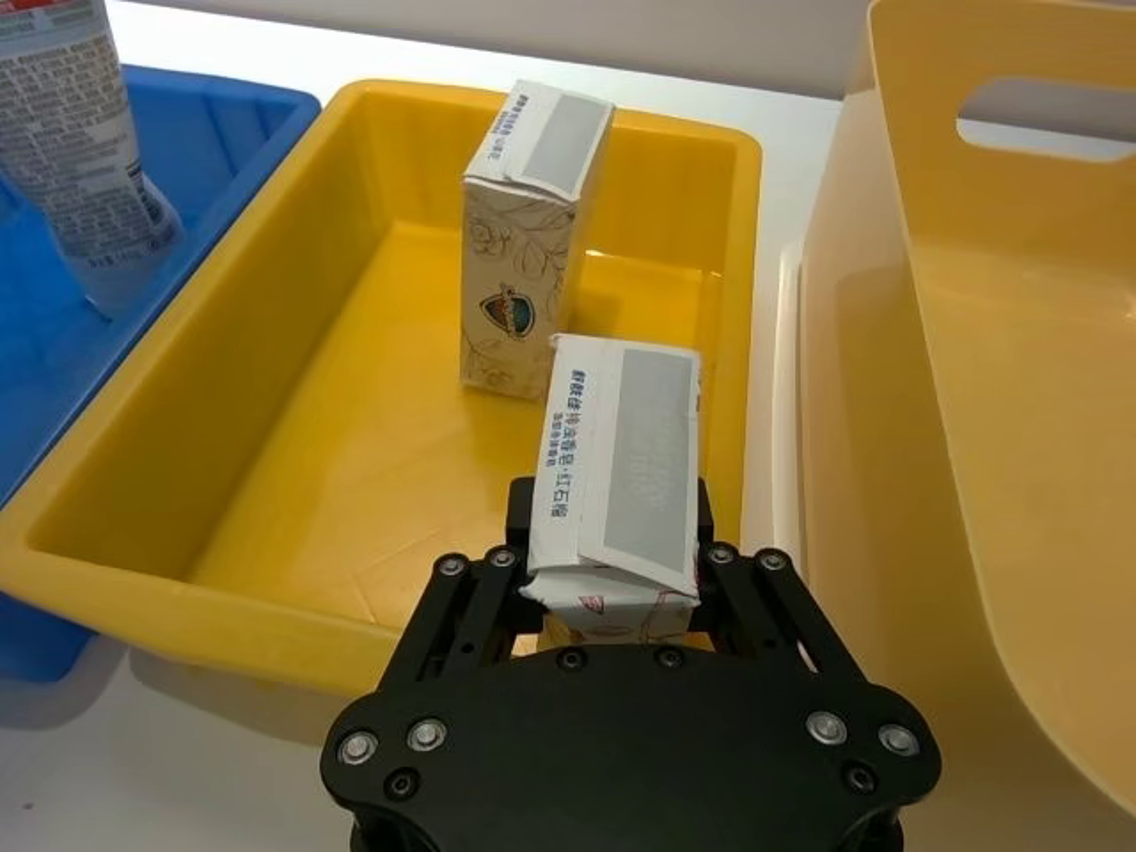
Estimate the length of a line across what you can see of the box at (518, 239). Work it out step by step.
True size ≈ 10.5 cm
Edges: (488, 388), (550, 87)
Size in the image = √((550 − 488)² + (388 − 87)²) = 307 px
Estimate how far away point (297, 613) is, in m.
0.151
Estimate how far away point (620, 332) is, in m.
0.298
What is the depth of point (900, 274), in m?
0.165
